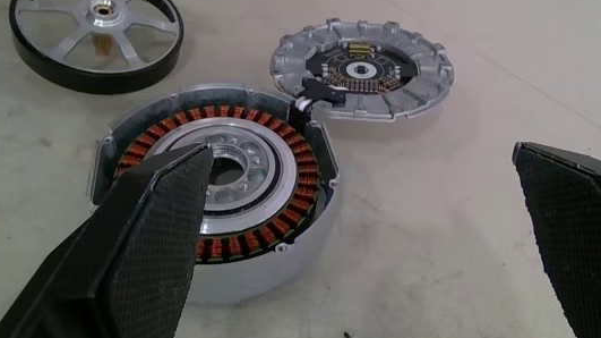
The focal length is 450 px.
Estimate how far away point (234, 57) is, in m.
0.268
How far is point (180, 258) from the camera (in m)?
0.082
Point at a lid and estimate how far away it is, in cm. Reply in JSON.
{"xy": [365, 70], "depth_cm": 22.8}
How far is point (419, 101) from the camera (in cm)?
20.3
